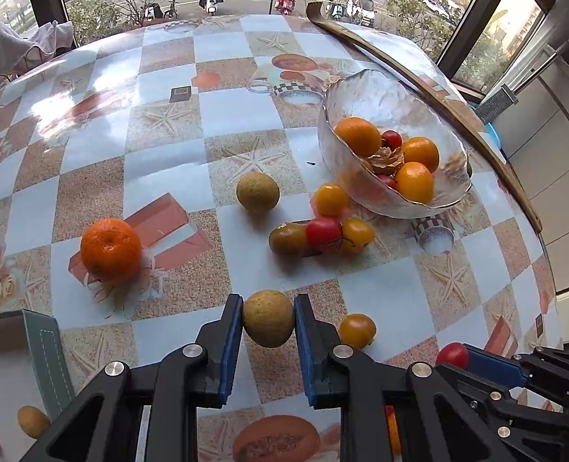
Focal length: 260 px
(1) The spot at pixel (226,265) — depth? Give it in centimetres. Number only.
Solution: 15.5
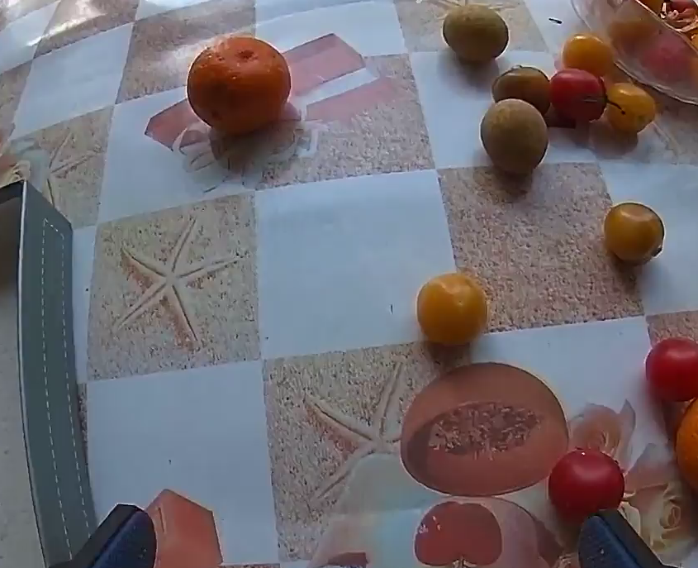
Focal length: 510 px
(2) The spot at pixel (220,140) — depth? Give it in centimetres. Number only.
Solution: 19.5
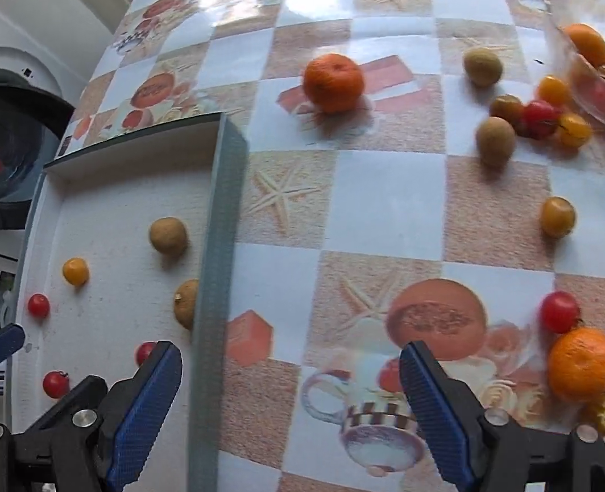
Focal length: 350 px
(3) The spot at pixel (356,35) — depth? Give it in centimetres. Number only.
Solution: 23.0
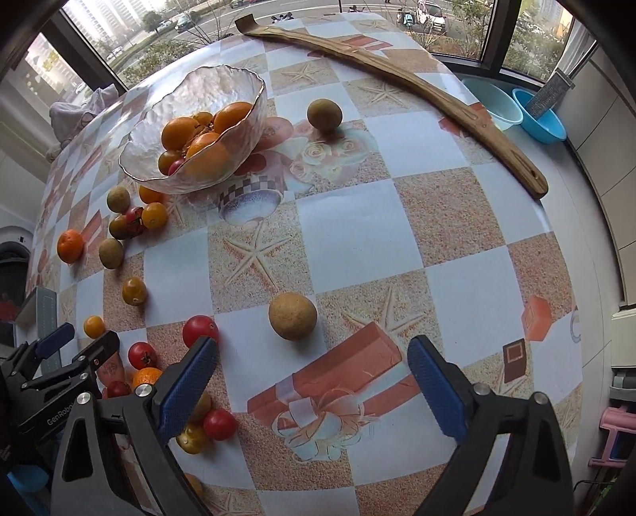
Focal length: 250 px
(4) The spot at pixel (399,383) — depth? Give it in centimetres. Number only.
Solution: 12.0
